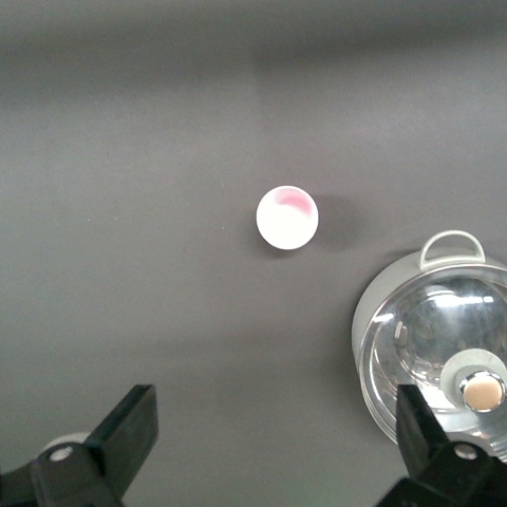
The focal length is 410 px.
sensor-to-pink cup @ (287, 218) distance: 53.5cm
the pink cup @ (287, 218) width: 8.0cm
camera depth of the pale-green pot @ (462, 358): 42.7cm
